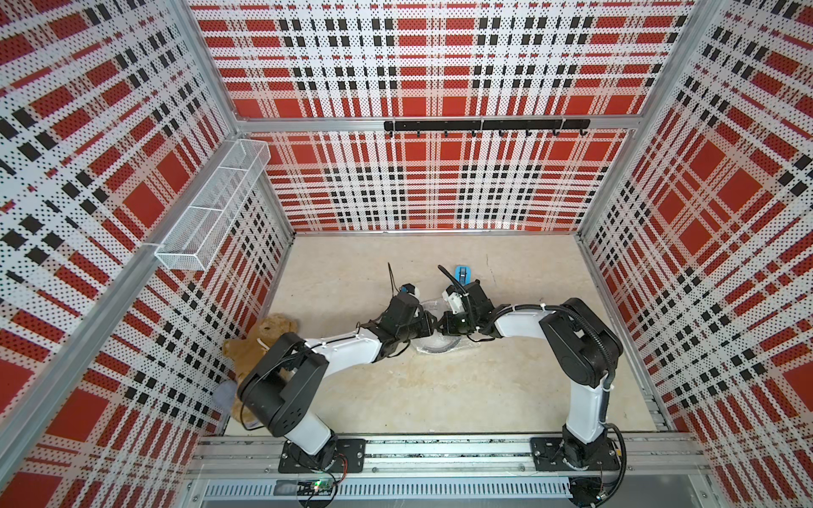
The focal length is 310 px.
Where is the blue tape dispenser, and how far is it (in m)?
(463, 274), 1.049 m
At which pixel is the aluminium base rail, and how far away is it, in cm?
(396, 467), 74.0 cm
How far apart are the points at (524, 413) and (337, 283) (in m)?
0.711
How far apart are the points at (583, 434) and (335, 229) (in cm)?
106.3
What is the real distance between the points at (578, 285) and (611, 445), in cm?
49.0
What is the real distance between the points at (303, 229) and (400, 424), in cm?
85.5
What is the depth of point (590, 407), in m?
0.577
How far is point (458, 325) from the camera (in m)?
0.861
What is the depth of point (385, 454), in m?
0.765
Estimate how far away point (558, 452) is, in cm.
74.7
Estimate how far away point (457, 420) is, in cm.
80.5
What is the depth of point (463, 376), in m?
0.879
